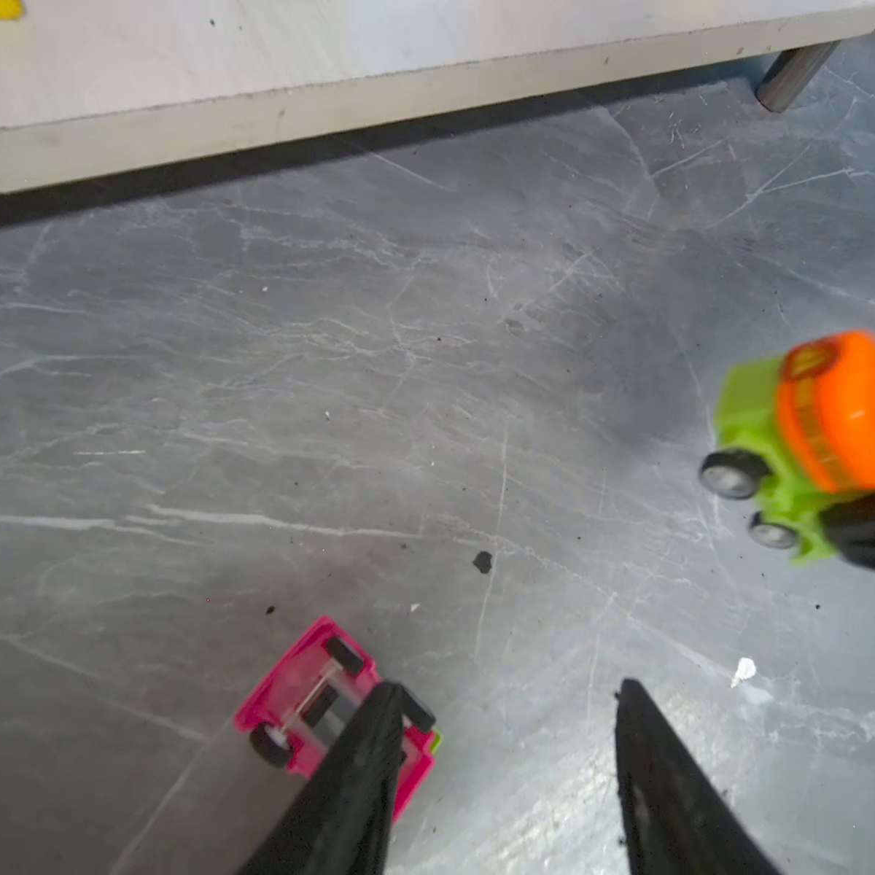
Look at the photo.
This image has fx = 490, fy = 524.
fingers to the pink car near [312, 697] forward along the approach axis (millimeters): 21
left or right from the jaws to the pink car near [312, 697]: left
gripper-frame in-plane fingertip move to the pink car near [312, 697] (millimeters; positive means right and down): -48, 24
